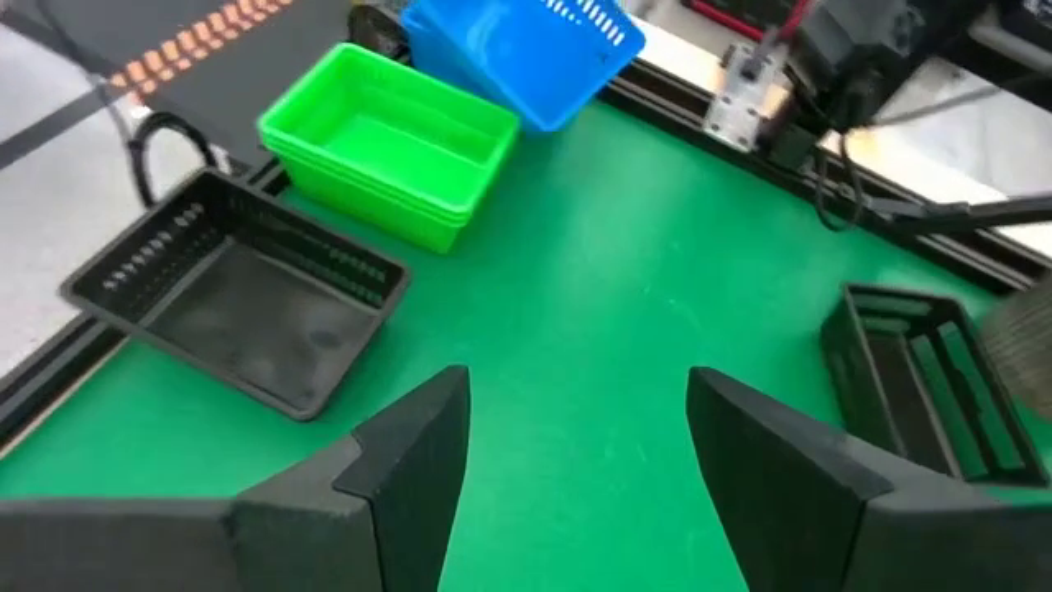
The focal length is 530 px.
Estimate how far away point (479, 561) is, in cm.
31.0
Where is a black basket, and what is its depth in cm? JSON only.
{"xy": [224, 280], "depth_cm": 35.9}
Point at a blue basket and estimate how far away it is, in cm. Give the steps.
Position in the image: (538, 50)
Opposite edges: (423, 65), (623, 65)
Apparent size = 623 - 423 = 200 px
Physical size ≈ 16.5 cm
Distance from the camera = focal length · physical size / apparent size = 530 · 16.5 / 200 = 43.7 cm
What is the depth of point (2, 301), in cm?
114.2
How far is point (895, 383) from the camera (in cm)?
44.1
